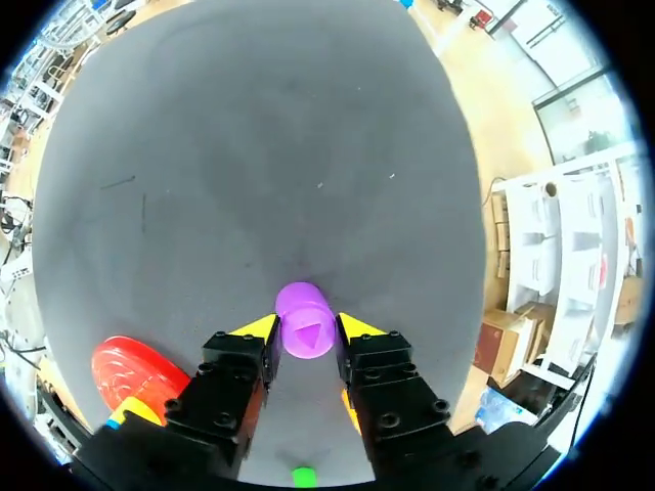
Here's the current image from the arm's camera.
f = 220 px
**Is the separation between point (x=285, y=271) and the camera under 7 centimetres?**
No

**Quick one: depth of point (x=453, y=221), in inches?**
6.5 inches

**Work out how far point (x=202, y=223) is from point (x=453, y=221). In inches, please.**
8.2 inches

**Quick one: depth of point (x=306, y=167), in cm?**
15.3 centimetres

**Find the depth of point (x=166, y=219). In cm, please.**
14.2 centimetres

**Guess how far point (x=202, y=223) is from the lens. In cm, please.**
14.5 centimetres

